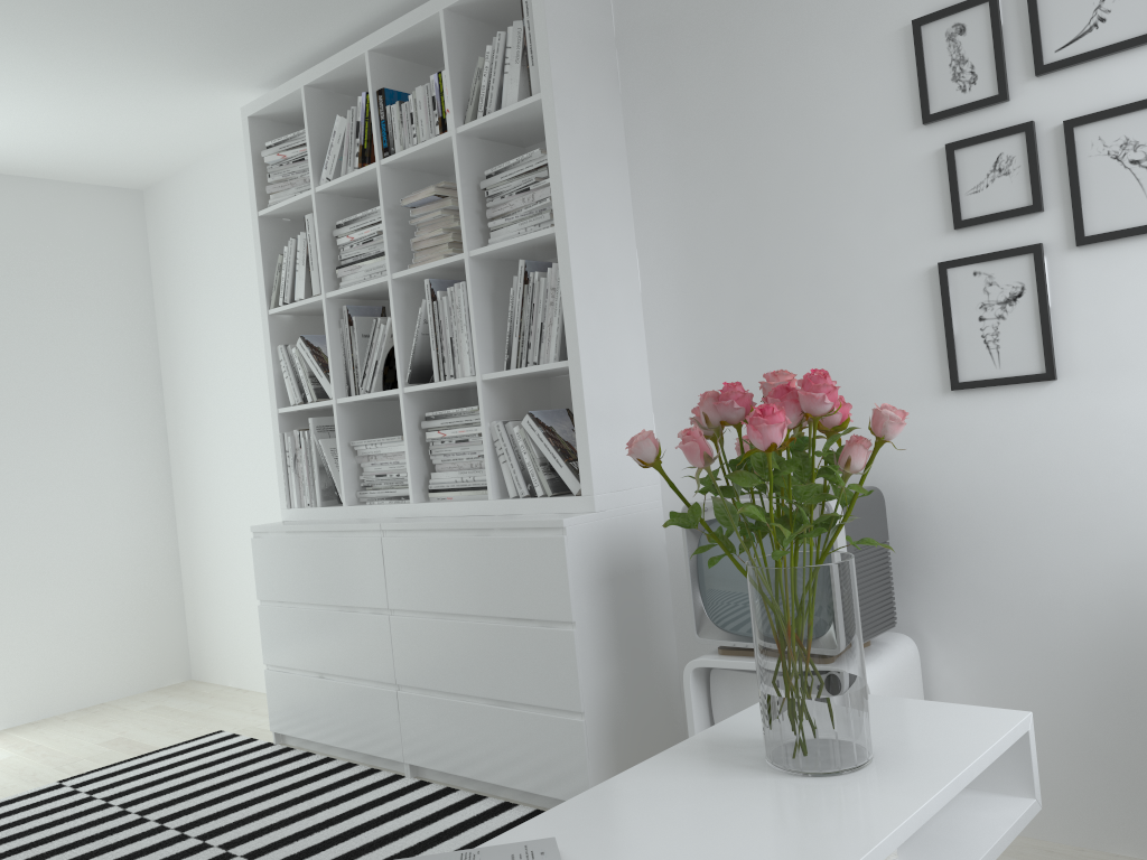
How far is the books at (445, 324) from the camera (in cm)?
323.4
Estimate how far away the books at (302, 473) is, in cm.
381.5
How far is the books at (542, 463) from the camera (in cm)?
296.4
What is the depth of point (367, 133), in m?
3.334
